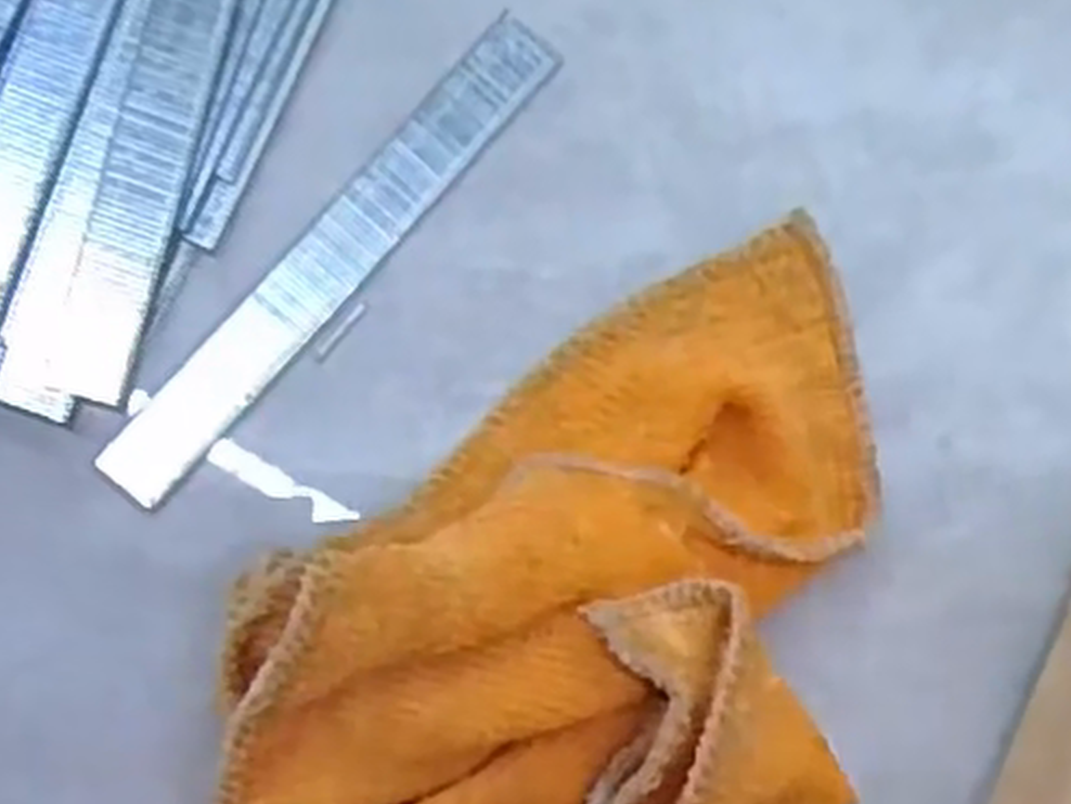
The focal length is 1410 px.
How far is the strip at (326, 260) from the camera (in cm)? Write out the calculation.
Edges: (535, 36), (121, 490)
Actual span ≈ 11.5 cm
Apparent span = sqrt((535 - 121)^2 + (490 - 36)^2) = 614 px
Distance from the camera = focal length * actual span / apparent span = 1410 * 11.5 / 614 = 26.4 cm
